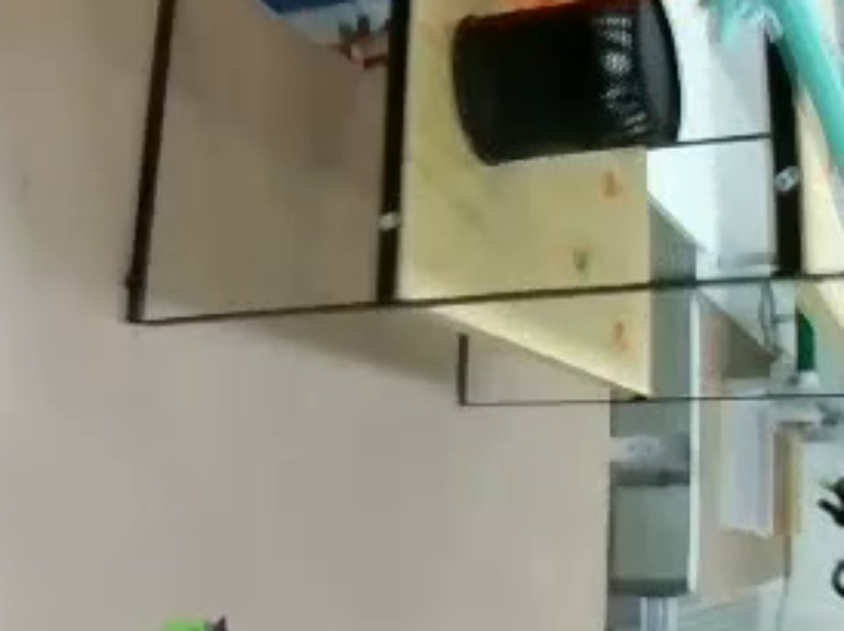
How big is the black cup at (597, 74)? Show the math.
Real size ≈ 11.2 cm
Edge pixels: (457, 92), (674, 65)
Size in the image = √((674 − 457)² + (92 − 65)²) = 219 px
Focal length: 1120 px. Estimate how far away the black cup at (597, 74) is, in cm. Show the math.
Depth = focal length × real size ÷ size in the image = 1120 × 11.2 ÷ 219 = 57.3 cm
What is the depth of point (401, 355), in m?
0.83
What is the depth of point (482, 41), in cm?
55.7
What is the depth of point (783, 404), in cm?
246.7
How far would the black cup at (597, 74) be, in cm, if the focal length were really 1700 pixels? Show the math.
Depth = focal length × real size ÷ size in the image = 1700 × 11.2 ÷ 219 = 86.9 cm
